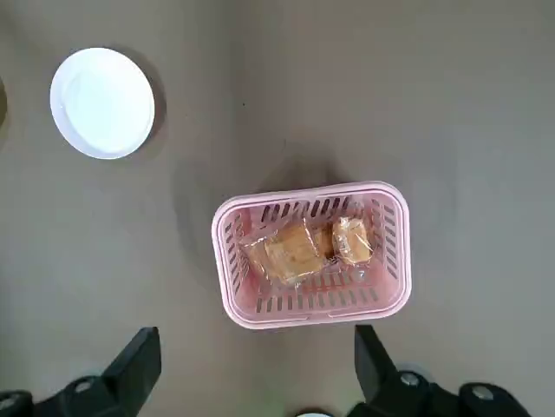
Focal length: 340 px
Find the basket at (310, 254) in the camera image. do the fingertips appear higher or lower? lower
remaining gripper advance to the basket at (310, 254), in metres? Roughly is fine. 0.34
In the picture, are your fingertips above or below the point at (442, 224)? below
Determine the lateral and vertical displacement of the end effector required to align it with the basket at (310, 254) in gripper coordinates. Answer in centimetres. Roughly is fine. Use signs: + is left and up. (-5, -5)
